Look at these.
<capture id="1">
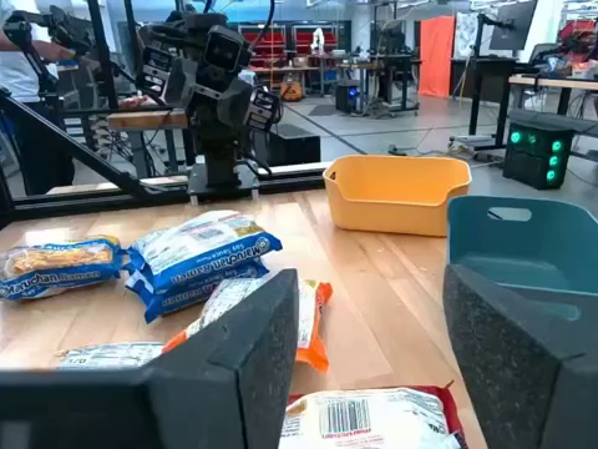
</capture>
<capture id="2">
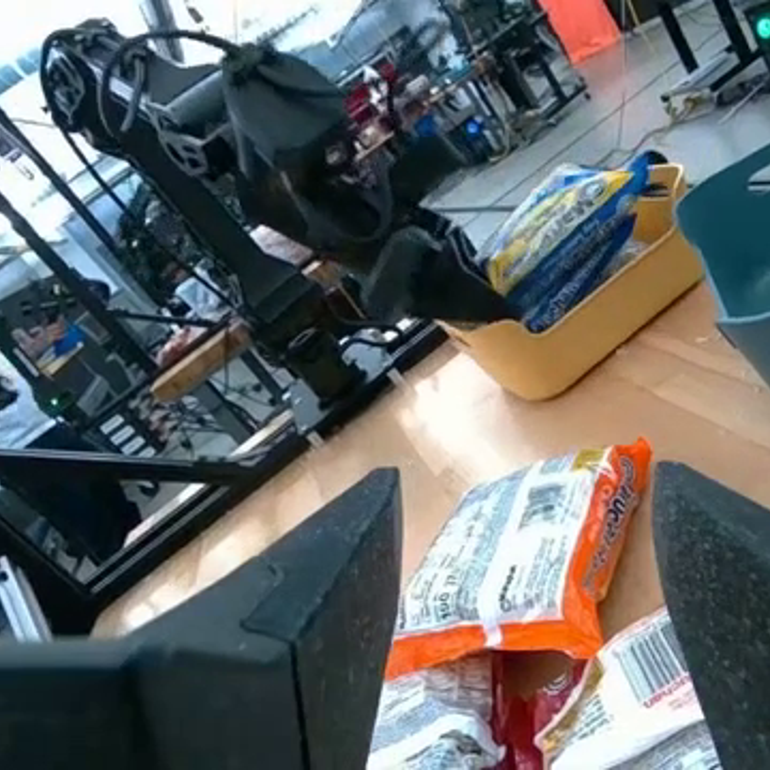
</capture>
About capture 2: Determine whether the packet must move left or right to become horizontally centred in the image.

left

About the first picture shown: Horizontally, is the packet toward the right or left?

left

